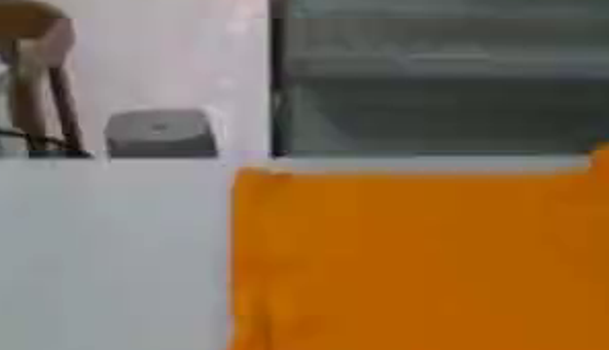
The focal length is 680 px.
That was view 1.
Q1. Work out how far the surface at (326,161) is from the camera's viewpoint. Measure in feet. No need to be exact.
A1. 2

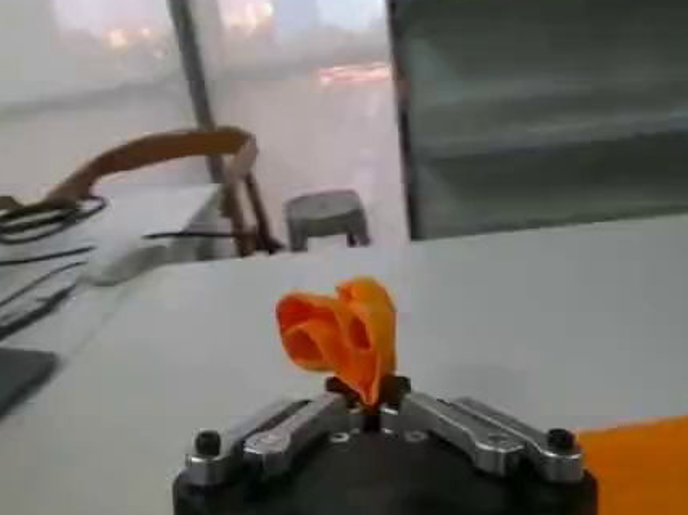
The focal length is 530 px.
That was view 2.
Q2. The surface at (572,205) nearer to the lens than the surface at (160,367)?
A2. no

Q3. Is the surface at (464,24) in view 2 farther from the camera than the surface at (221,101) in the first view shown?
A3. no

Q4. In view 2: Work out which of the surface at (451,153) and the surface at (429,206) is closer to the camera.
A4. surface at (451,153)

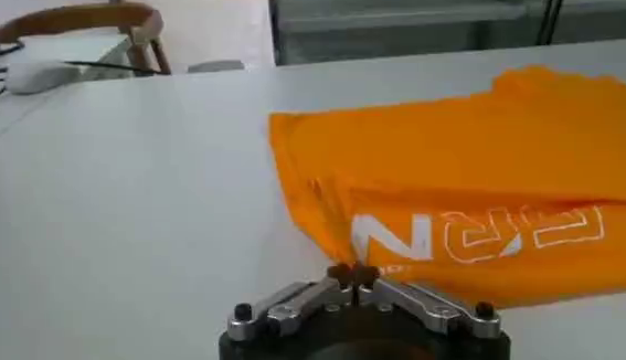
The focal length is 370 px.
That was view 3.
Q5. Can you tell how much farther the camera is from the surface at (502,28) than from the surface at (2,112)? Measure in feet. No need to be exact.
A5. 3

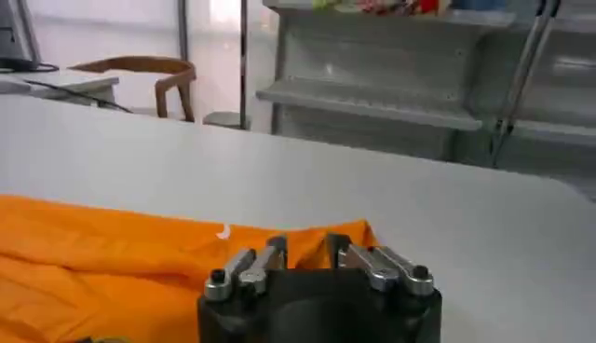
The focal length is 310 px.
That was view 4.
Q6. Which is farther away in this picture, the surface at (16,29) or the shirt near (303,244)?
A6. surface at (16,29)

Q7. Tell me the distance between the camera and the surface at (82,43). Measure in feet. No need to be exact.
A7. 7

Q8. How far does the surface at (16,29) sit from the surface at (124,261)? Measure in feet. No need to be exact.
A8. 9

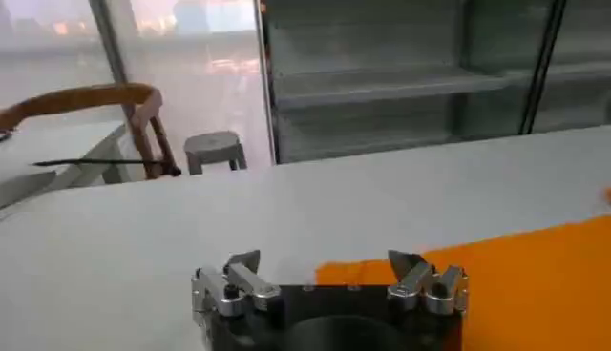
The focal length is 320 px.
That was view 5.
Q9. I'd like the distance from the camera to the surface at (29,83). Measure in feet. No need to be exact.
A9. 5

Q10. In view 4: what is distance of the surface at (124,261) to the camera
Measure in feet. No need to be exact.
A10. 1

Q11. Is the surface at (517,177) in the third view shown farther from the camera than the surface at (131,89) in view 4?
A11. no

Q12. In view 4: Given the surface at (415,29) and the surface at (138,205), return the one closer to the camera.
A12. surface at (138,205)

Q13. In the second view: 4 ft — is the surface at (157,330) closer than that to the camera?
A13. yes

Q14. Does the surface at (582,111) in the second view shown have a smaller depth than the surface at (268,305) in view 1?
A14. no

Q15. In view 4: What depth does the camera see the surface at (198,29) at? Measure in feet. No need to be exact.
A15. 6

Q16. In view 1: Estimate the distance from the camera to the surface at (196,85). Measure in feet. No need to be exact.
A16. 6

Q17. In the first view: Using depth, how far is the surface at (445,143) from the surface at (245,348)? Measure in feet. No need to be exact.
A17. 5

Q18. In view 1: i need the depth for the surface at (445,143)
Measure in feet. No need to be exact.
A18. 6

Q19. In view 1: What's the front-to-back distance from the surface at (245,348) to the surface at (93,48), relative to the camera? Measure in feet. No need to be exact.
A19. 5

